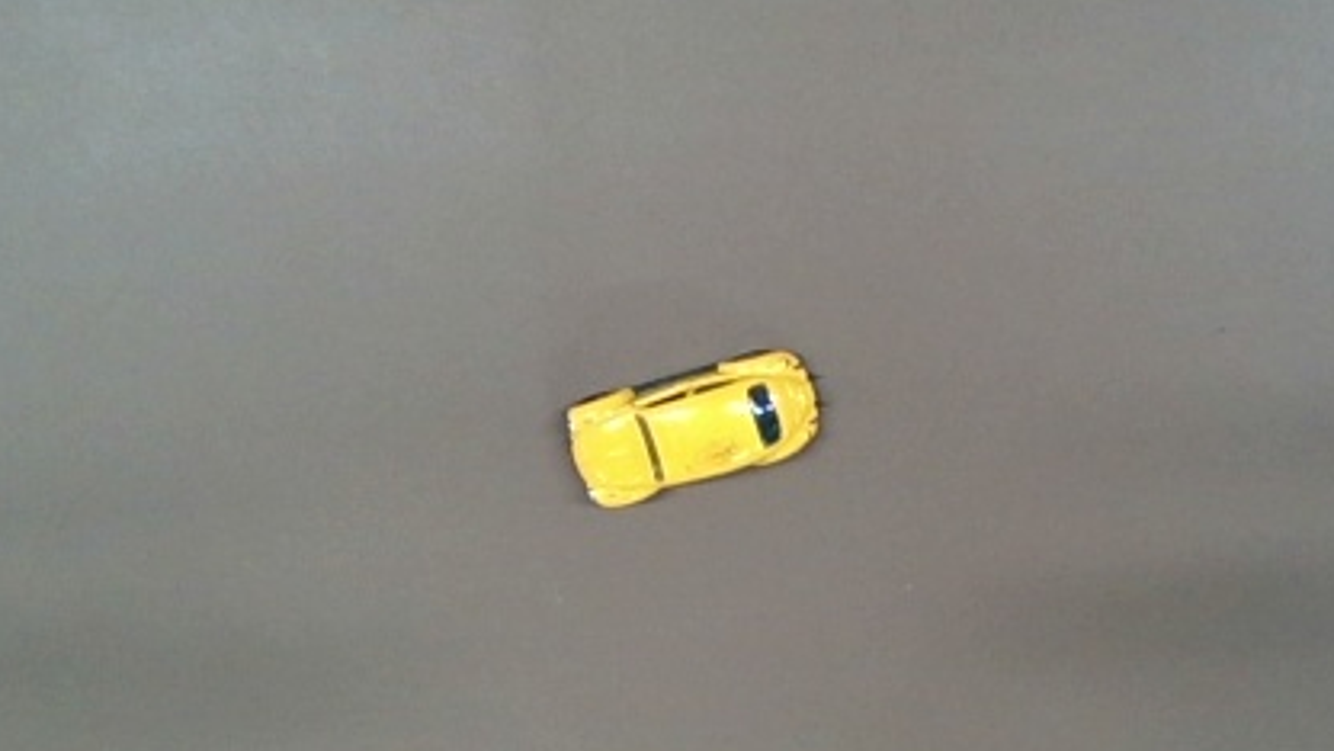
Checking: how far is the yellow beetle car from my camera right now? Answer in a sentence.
The camera is 506 millimetres from the yellow beetle car.

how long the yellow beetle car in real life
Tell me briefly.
Maybe 105 millimetres.

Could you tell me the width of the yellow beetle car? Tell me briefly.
Close to 45 millimetres.

